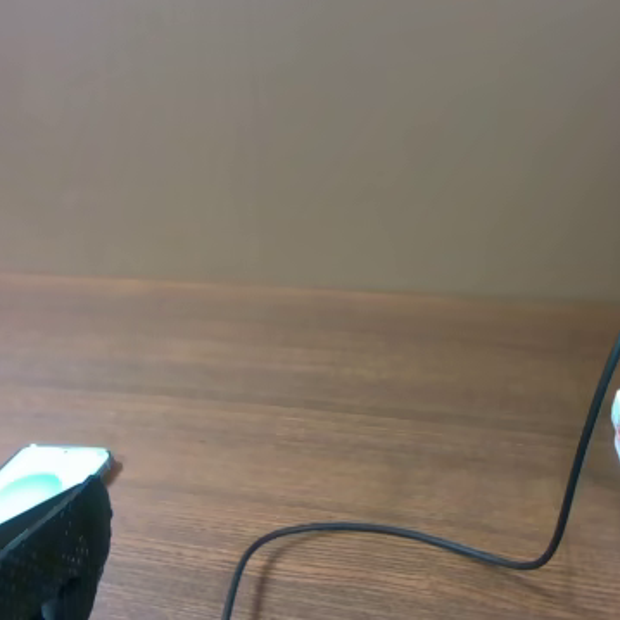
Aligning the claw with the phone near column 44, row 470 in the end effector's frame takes 223 mm left and 178 mm down.
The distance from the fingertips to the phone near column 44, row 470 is 357 mm.
